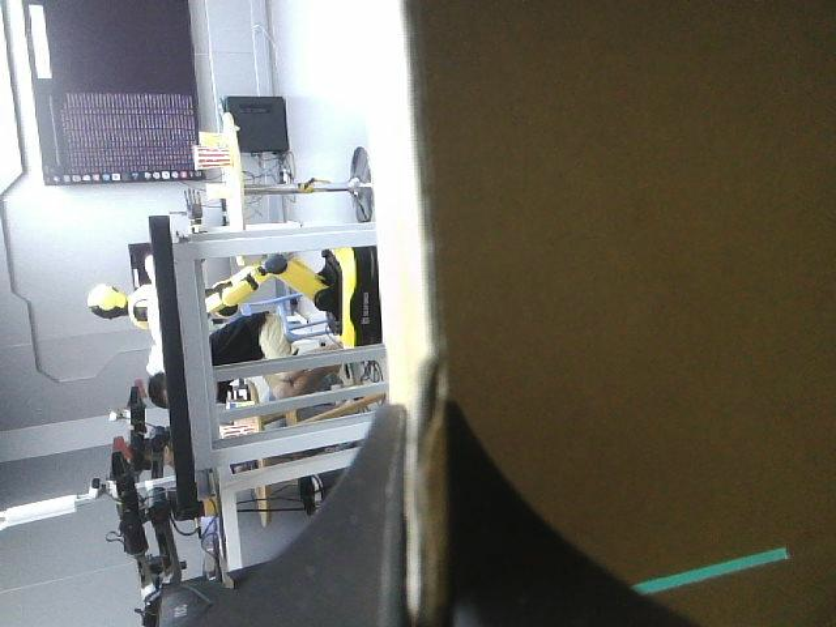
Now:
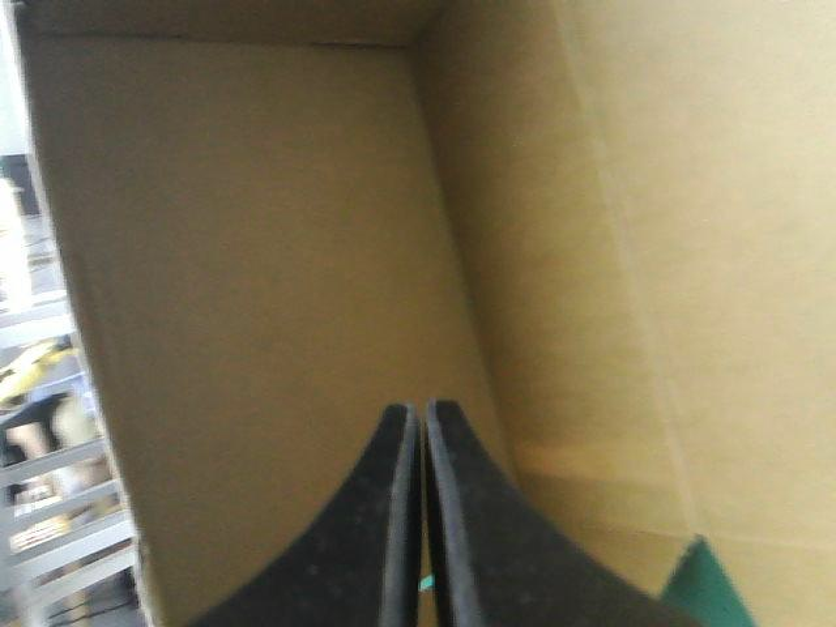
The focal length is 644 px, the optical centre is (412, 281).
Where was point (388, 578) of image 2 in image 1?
on the gripper
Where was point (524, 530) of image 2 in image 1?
on the gripper
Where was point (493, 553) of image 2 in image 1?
on the gripper
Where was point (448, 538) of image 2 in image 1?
on the gripper
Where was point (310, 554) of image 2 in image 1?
on the gripper
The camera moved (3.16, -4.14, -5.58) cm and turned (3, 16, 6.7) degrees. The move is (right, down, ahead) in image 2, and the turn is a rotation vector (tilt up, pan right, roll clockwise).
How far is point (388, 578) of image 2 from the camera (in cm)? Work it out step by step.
In image 1: it moves with the camera, so can't triangulate
Depth by eye ≈ 6.8 cm
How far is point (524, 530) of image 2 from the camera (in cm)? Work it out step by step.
In image 1: it moves with the camera, so can't triangulate
Depth by eye ≈ 7.6 cm
